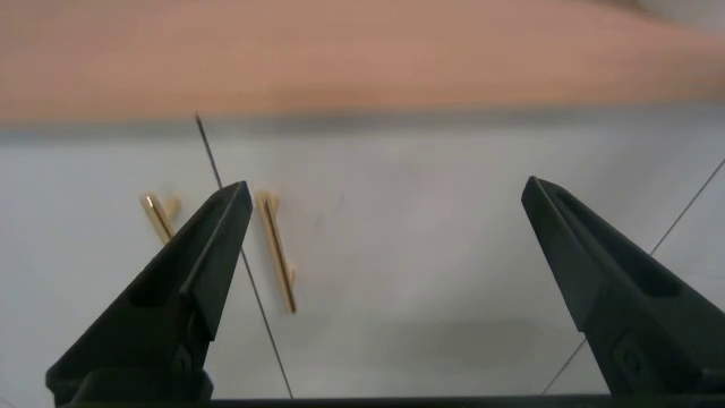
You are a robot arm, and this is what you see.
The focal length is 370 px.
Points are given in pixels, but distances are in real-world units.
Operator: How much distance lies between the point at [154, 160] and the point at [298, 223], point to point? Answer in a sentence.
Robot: As the crow flies, the point at [154, 160] to the point at [298, 223] is 10.8 centimetres.
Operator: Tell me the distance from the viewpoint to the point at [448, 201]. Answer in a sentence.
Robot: The z-distance from the camera to the point at [448, 201] is 27.9 centimetres.
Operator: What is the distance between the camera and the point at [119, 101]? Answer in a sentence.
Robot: By my estimate, the point at [119, 101] is 20.2 centimetres from the camera.
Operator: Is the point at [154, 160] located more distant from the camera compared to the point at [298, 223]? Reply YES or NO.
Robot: NO
